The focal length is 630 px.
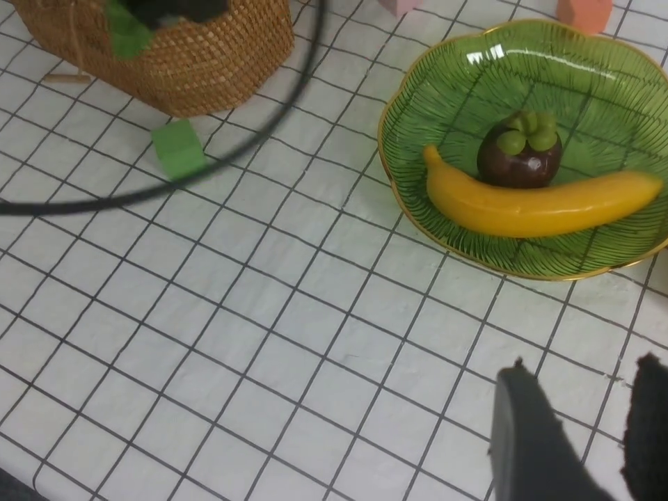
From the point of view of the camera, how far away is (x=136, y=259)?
1.730ft

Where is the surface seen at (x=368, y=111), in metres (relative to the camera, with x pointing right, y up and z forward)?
(0.031, 0.127, 0.578)

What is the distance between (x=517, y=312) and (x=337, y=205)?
0.558 ft

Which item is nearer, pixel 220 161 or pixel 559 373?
pixel 559 373

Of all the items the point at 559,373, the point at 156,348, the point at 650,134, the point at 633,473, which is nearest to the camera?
the point at 633,473

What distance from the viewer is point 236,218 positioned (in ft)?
1.762

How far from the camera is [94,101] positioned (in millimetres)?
611

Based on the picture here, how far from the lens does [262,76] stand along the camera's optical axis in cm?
59.4

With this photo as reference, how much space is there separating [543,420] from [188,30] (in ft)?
1.563

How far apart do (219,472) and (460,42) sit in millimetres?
403

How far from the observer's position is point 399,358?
469mm

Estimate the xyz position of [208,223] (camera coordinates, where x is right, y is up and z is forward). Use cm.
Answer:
(-10.7, 2.3, 53.8)

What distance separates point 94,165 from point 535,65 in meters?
0.406

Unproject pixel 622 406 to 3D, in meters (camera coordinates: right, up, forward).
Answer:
(0.201, -0.109, 0.439)

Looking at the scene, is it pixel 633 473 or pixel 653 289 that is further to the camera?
pixel 653 289

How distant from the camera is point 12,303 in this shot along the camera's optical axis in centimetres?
51.8

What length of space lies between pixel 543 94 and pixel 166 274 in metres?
0.364

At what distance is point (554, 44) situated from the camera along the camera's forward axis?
1.819 ft

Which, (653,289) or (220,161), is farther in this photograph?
(220,161)

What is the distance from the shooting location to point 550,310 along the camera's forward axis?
475 mm

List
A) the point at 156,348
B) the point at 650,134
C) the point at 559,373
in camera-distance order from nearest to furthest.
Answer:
the point at 559,373 < the point at 156,348 < the point at 650,134

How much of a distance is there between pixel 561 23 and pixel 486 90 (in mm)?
108

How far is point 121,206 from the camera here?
55.3 cm
